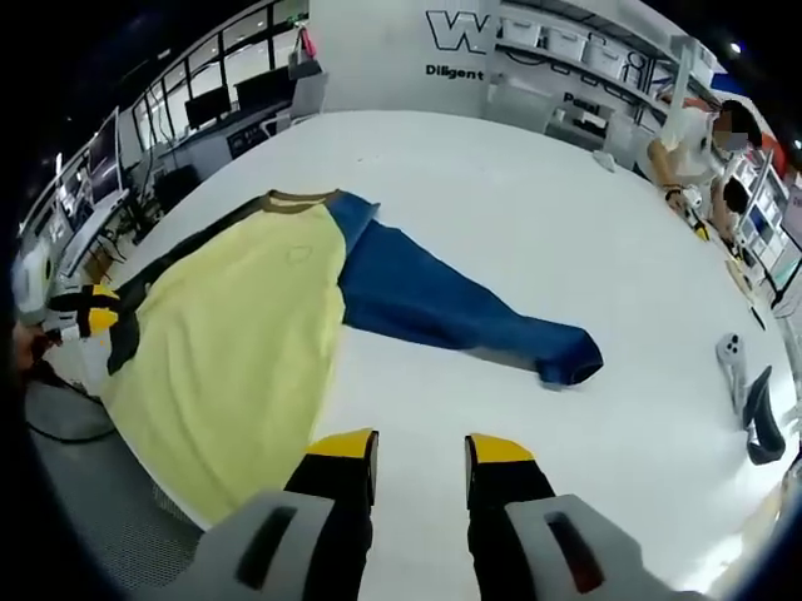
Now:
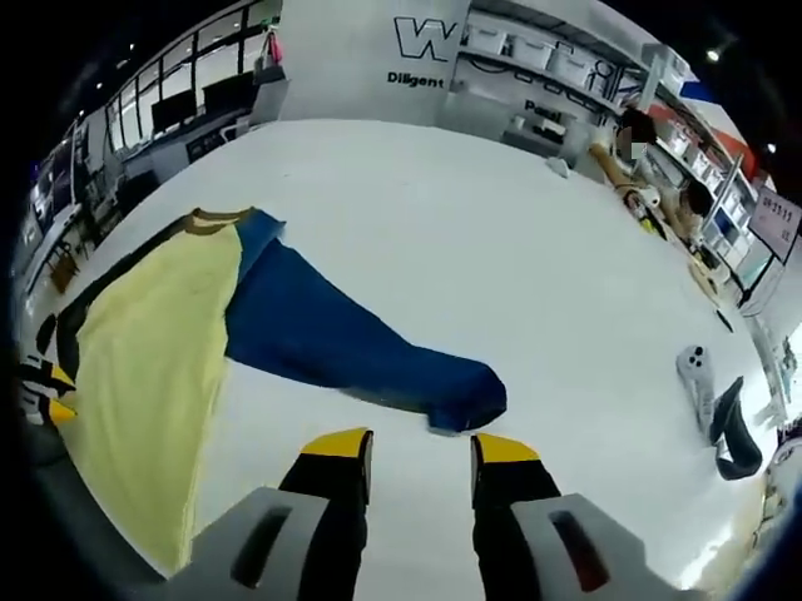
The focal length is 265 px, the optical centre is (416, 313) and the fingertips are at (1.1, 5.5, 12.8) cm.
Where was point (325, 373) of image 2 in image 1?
[448, 337]
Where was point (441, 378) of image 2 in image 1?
[549, 341]
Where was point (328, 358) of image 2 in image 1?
[450, 324]
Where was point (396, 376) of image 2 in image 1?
[512, 340]
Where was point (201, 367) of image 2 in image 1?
[317, 333]
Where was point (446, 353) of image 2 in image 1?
[550, 321]
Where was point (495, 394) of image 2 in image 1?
[592, 353]
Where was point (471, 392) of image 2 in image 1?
[574, 352]
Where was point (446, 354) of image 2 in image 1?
[550, 322]
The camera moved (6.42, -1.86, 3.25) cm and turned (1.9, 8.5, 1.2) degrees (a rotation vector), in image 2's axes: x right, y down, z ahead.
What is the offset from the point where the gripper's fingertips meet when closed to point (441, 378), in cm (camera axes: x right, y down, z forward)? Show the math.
In image 1: (549, 341)
Lens distortion: too large to triangulate
Estimated depth: about 18.3 cm
Right of the camera = (x - centre x) * depth / focal length = (441 - 416) * 18.3 / 265 = 1.7 cm
Down from the camera = (y - centre y) * depth / focal length = (378 - 313) * 18.3 / 265 = 4.5 cm
From the fingertips = (right, down, depth) - fingertips = (1.7, 4.5, 18.3) - (1.1, 5.5, 12.8) = (0.6, -1.0, 5.5) cm
Is that point where the fingertips would close? no
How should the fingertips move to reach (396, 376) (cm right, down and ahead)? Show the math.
In image 1: (512, 340)
Lens distortion: too large to triangulate
Estimated depth: about 18.5 cm
Right of the camera = (x - centre x) * depth / focal length = (396 - 416) * 18.5 / 265 = -1.4 cm
Down from the camera = (y - centre y) * depth / focal length = (376 - 313) * 18.5 / 265 = 4.4 cm
From the fingertips = (right, down, depth) - fingertips = (-1.4, 4.4, 18.5) - (1.1, 5.5, 12.8) = (-2.5, -1.1, 5.7) cm
Is that point where the fingertips would close? no
